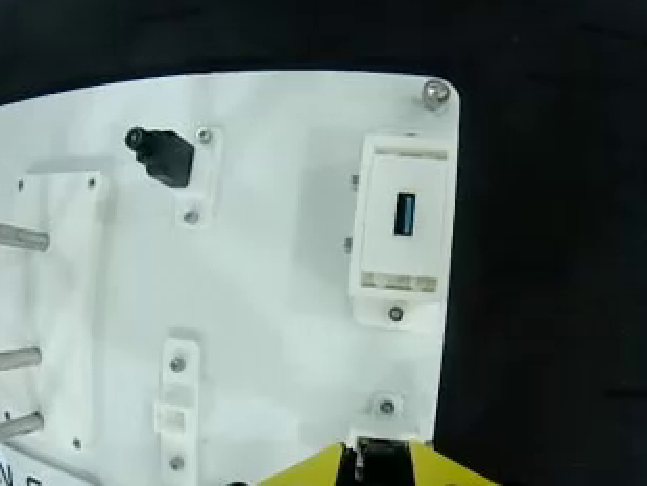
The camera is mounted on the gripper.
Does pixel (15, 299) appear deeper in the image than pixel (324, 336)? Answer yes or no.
Yes.
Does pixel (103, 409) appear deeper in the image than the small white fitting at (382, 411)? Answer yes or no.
Yes.
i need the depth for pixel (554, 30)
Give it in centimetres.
The estimated depth of pixel (554, 30) from the camera is 15.6 centimeters.
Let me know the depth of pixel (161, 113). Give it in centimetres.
The depth of pixel (161, 113) is 17.3 centimeters.
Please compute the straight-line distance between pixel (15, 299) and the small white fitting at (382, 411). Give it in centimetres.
The distance from pixel (15, 299) to the small white fitting at (382, 411) is 17.4 centimeters.
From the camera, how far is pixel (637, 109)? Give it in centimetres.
Pixel (637, 109) lies at roughly 14.6 centimeters from the camera.
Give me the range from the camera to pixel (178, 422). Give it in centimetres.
The estimated depth of pixel (178, 422) from the camera is 15.3 centimeters.
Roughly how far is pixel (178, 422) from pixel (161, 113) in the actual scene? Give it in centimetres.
The 3D distance between pixel (178, 422) and pixel (161, 113) comes to 12.3 centimeters.
